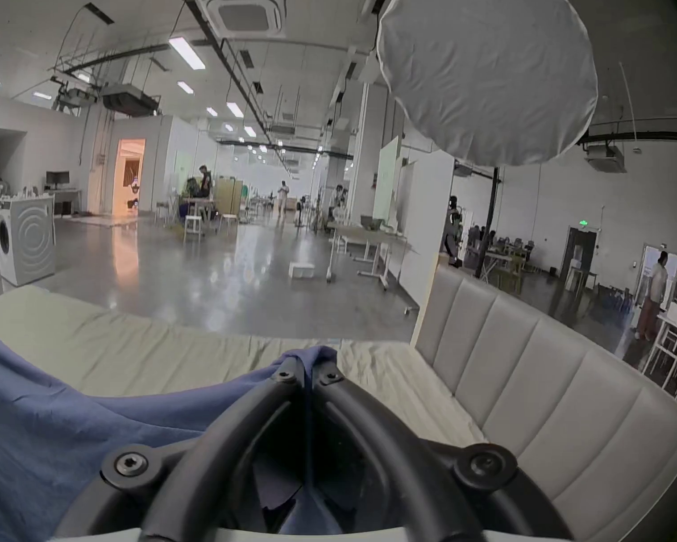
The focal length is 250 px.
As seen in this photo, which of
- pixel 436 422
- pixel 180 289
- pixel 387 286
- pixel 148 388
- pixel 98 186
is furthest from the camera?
pixel 98 186

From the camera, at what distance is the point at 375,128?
17.630ft

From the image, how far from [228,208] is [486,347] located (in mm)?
6791

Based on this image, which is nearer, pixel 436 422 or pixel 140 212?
pixel 436 422

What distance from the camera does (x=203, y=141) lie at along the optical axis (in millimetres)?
6117

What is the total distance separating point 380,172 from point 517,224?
21.800 ft

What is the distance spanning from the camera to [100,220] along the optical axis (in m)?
4.28

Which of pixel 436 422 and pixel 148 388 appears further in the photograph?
pixel 436 422

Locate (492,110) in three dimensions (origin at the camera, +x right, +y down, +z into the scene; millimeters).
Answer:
(576, -557, 689)

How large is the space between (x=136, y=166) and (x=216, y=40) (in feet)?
15.40

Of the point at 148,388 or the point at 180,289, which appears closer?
the point at 148,388

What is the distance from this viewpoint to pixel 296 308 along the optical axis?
2.37 meters

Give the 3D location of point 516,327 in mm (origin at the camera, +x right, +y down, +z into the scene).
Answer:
(451, 146, 535)

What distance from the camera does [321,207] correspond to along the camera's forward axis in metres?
7.00

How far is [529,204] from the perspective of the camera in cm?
704.3

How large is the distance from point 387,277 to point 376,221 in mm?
913

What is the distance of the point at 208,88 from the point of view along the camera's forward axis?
540.2cm

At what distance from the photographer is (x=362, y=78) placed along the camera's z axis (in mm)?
3848

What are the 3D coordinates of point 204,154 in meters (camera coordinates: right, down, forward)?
(-3.882, -3.397, 6.189)

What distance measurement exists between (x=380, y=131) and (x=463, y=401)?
6.04 metres

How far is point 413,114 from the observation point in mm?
885

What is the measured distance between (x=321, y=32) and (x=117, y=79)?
5.58 metres

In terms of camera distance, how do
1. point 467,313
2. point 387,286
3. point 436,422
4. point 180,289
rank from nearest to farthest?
1. point 436,422
2. point 467,313
3. point 180,289
4. point 387,286
